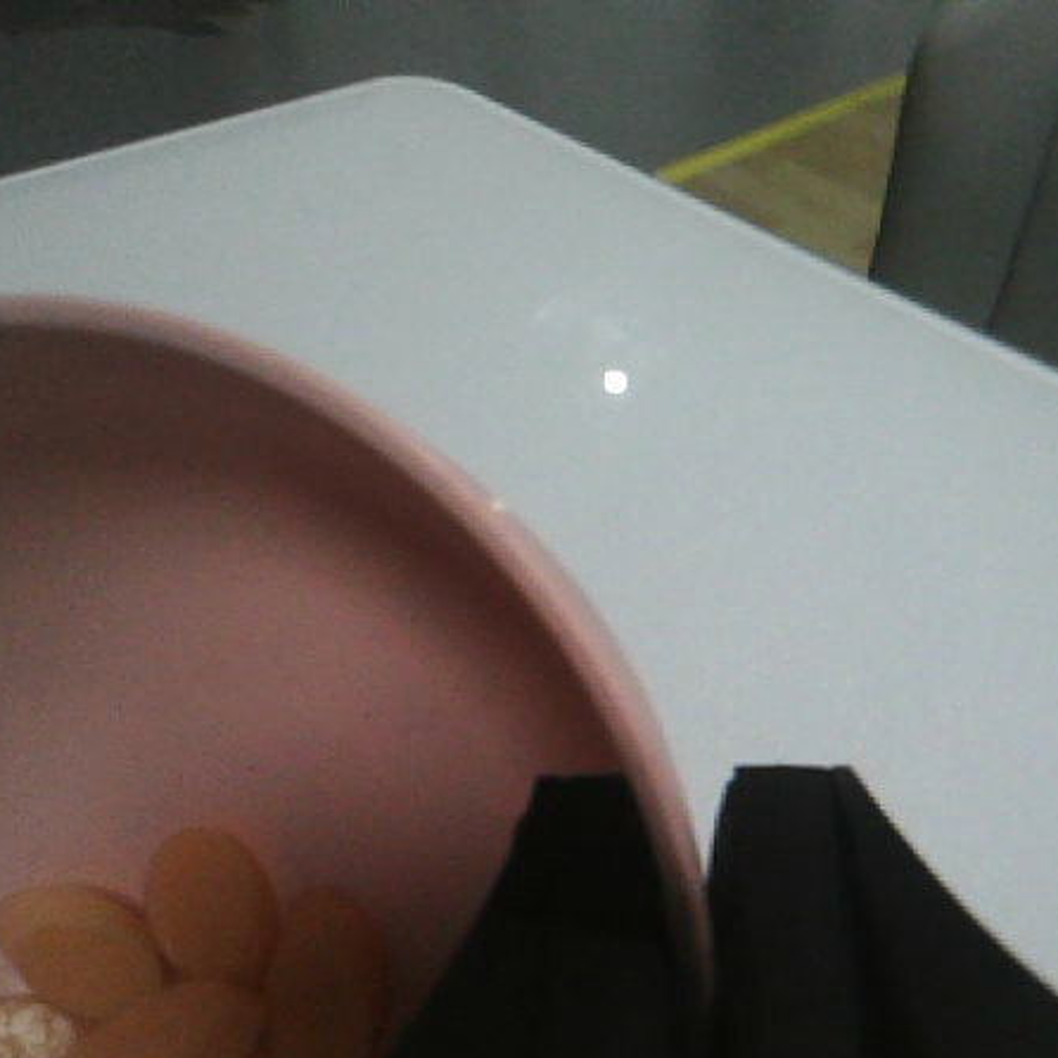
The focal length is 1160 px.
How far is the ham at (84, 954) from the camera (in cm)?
15.2
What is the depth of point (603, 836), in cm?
10.8
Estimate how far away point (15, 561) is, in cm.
14.3
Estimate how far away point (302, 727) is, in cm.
15.8
